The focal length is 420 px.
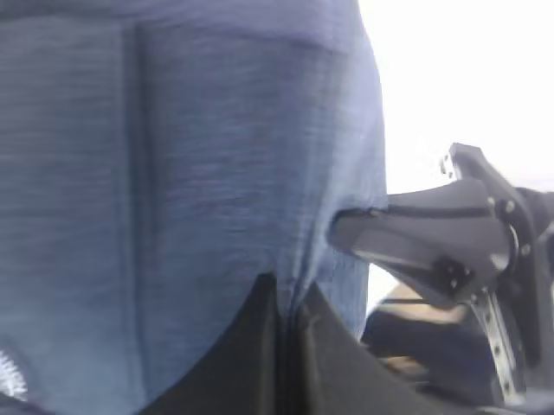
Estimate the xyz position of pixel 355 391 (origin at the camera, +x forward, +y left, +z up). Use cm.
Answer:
(6.7, -1.2, -3.1)

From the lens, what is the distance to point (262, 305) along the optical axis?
0.317ft

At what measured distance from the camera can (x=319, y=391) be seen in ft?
0.219

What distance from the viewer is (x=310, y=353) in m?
0.079

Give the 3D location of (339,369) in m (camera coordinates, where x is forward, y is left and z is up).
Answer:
(0.073, -0.011, -0.030)

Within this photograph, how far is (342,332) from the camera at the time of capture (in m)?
0.087

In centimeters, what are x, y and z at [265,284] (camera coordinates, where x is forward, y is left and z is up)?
(10.8, 0.3, -2.3)

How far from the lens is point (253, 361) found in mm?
76

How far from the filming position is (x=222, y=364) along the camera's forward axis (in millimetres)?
75

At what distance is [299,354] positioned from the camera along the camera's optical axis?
0.085 metres

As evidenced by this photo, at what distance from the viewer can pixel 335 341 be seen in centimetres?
8.3

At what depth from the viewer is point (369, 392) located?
6.6 cm
